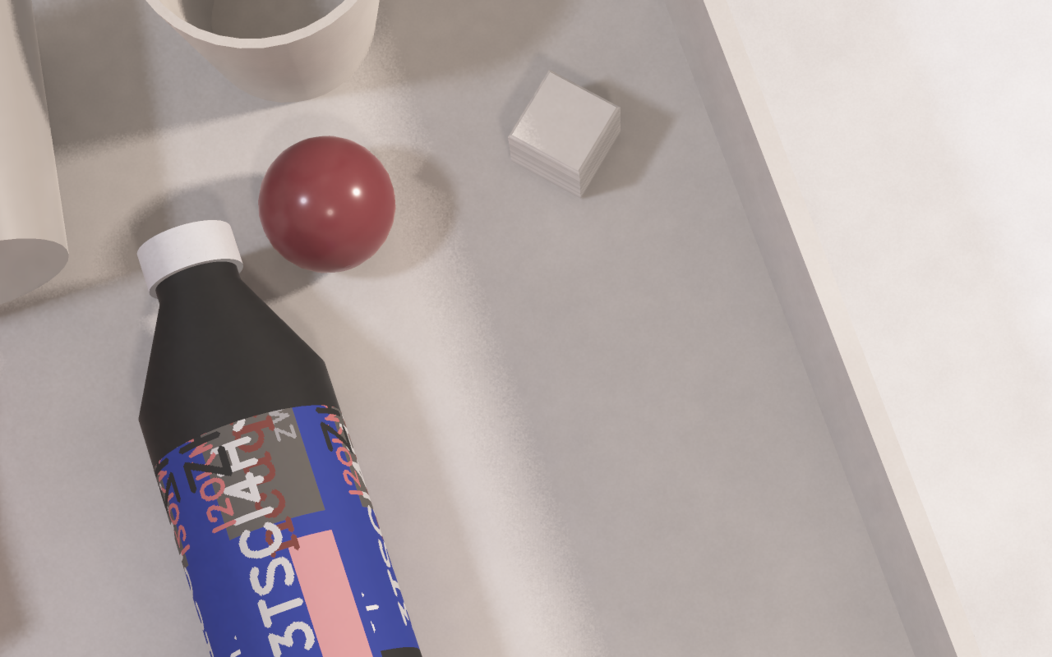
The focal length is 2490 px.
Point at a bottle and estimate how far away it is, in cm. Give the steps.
Pixel: (259, 468)
Edges: (159, 487), (346, 426)
Apparent size = √((346 - 159)² + (487 - 426)²) = 197 px
Physical size ≈ 5.8 cm
Distance from the camera = focal length × physical size / apparent size = 2490 × 5.8 / 197 = 73.3 cm
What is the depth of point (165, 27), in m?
0.818
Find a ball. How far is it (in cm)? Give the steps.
Pixel: (326, 204)
Edges: (276, 157), (377, 251)
Apparent size = √((377 - 276)² + (251 - 157)²) = 138 px
Physical size ≈ 4.2 cm
Distance from the camera = focal length × physical size / apparent size = 2490 × 4.2 / 138 = 75.8 cm
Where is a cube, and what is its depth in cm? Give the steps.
Pixel: (565, 133)
Edges: (540, 177), (588, 90)
Apparent size = √((588 - 540)² + (177 - 90)²) = 99 px
Physical size ≈ 3.2 cm
Distance from the camera = focal length × physical size / apparent size = 2490 × 3.2 / 99 = 80.5 cm
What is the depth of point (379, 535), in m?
0.737
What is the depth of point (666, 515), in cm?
77.1
